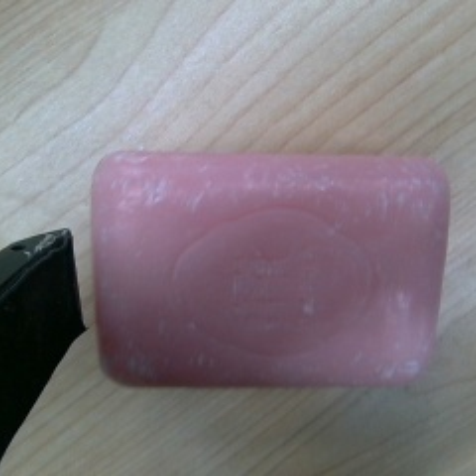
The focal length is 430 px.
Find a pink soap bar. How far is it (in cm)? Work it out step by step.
Position in the image: (272, 268)
Edge pixels: (270, 155), (270, 385)
Apparent span = 385 − 155 = 230 px
Actual span ≈ 5.0 cm
Distance = focal length × actual span / apparent span = 430 × 5.0 / 230 = 9.3 cm
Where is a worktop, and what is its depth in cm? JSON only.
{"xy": [421, 90], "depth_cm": 11.3}
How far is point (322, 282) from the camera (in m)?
0.089
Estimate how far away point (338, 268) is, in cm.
8.9
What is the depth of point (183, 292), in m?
0.088
